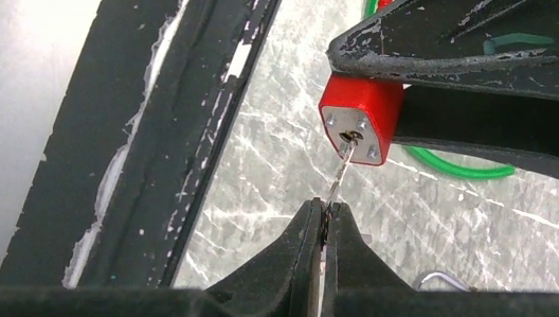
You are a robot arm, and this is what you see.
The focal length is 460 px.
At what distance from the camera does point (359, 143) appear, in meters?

0.150 m

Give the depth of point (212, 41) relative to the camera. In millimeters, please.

394 mm

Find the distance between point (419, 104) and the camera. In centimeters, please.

15.8 cm

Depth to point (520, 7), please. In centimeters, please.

11.5 cm

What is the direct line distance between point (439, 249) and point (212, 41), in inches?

12.3 in

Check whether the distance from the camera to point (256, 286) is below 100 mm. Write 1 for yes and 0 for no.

1

